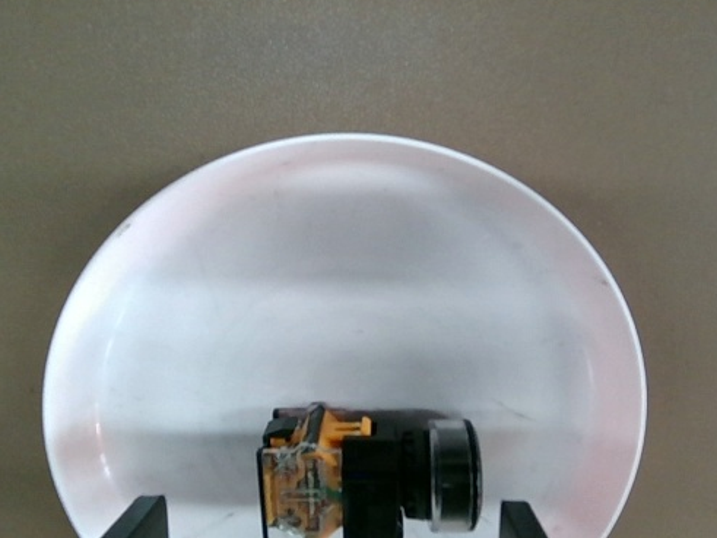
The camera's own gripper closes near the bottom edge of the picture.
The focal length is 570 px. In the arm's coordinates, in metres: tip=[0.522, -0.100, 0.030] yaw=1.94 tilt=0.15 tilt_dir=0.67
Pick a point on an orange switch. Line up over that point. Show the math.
Orange switch: at (365, 478)
Going straight down, the gripper lands at: (338, 505)
Gap right in the image ≈ 0.009 m
Gap up in the image ≈ 0.008 m
Image right, in the arm's axes = (cos(yaw), sin(yaw)) = (cos(1.94), sin(1.94)) = (-0.361, 0.933)
Image up, in the arm's axes = (-sin(yaw), cos(yaw)) = (-0.933, -0.361)
Move = gap right × image right + gap up × image up = 0.009 × (-0.361, 0.933) + 0.008 × (-0.933, -0.361) = (-0.011, 0.006) m
Goal = tip + move = (0.522, -0.100) + (-0.011, 0.006) = (0.511, -0.094) m
Distance to move = √((-0.011)² + 0.006²) = 0.013 m
Lined up already (within 0.02 m)? 0.013 < 0.02, so yes
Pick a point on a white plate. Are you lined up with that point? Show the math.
White plate: at (343, 247)
Going straight down, the gripper lands at: (338, 505)
Gap right in the image ≈ 0.005 m
Gap up in the image ≈ 0.073 m
Image right, in the arm's axes = (cos(yaw), sin(yaw)) = (cos(1.94), sin(1.94)) = (-0.361, 0.933)
Image up, in the arm's axes = (-sin(yaw), cos(yaw)) = (-0.933, -0.361)
Move = gap right × image right + gap up × image up = 0.005 × (-0.361, 0.933) + 0.073 × (-0.933, -0.361) = (-0.070, -0.022) m
Goal = tip + move = (0.522, -0.100) + (-0.070, -0.022) = (0.452, -0.122) m
Distance to move = √((-0.070)² + (-0.022)²) = 0.073 m
Lined up (within 0.02 m)? 0.073 ≥ 0.02, so no
